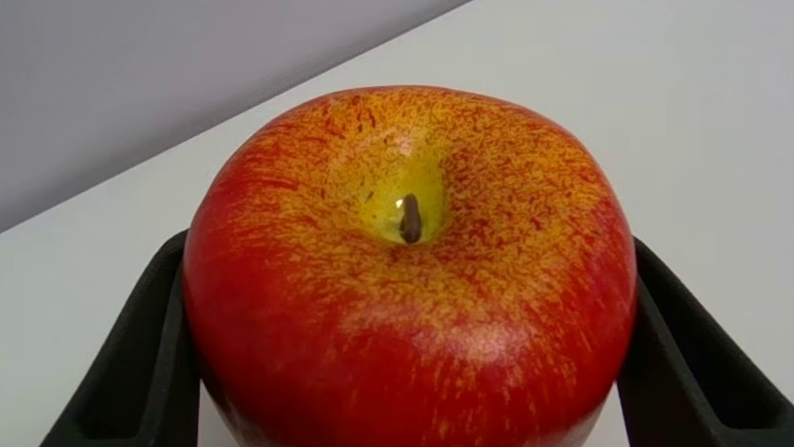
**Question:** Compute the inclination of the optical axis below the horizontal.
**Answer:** 50 degrees

